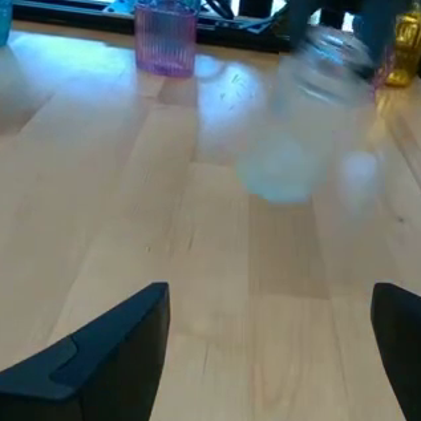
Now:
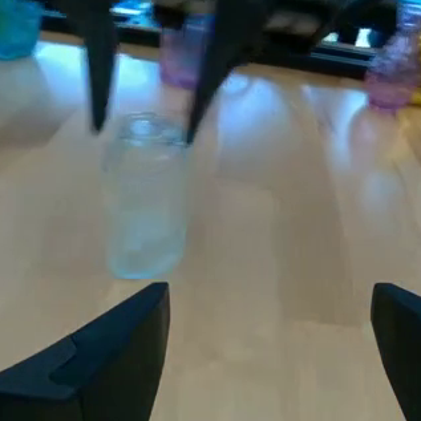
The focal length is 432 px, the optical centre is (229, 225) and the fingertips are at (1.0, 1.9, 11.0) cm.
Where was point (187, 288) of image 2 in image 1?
[160, 267]
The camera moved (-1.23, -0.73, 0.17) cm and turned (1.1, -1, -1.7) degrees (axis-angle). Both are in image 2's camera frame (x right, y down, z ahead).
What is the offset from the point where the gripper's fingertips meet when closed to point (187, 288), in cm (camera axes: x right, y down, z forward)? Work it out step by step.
Match in image 1: (160, 267)
Lens distortion: small
Without the rotation = (160, 267) rotated by (-1.1, 1, 1.7) degrees = (166, 273)
Disparity in x = 166 − 187 = -21 px
Pixels from centre = 166 − 229 = -63 px
Depth = (focal length × move right − pixels from centre × move ahead) / disparity = (432 × (-1.23) − (-63) × 0.17) / (-21) = (-531.36 − (-10.71)) / (-21) = -520.65 / (-21) = 24.8 cm
Right of the camera = (x − centre x) × depth / focal length = (187 − 229) × 24.8 / 432 = -2.4 cm
Down from the camera = (y − centre y) × depth / focal length = (288 − 225) × 24.8 / 432 = 3.6 cm
From the fingertips = (right, down, depth) − fingertips = (-2.4, 3.6, 24.8) − (1.0, 1.9, 11.0) = (-3.4, 1.7, 13.8) cm
Between the fingers? no
